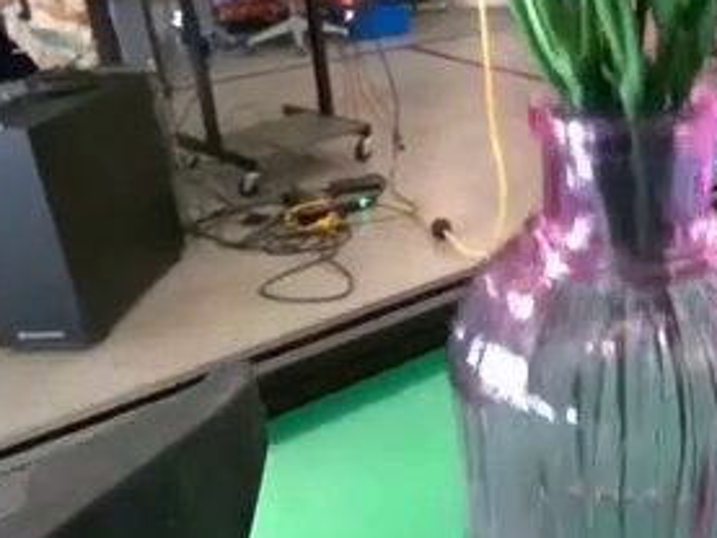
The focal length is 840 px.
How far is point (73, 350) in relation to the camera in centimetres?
221.1

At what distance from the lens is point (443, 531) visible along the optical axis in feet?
0.74

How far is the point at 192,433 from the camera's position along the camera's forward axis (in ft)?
0.29

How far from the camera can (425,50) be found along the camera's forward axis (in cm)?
503.0

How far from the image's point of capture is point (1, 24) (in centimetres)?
263.2

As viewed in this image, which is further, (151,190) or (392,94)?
(392,94)

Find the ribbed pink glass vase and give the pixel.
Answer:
(622, 433)

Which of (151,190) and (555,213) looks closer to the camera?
(555,213)

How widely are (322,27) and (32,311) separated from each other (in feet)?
6.04

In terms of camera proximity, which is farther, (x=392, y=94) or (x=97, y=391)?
(x=392, y=94)

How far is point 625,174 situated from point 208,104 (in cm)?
330.9

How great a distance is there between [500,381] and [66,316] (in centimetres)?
217.7

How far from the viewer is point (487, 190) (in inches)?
113.58

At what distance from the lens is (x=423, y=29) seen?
17.762 feet

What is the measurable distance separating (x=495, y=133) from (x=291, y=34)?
183.2 cm

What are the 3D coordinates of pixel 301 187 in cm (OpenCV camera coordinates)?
(-19.1, -29.6, 310.0)

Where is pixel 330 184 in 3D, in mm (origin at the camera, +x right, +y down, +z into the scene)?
(-89, -305, 3086)

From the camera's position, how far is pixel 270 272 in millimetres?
2497
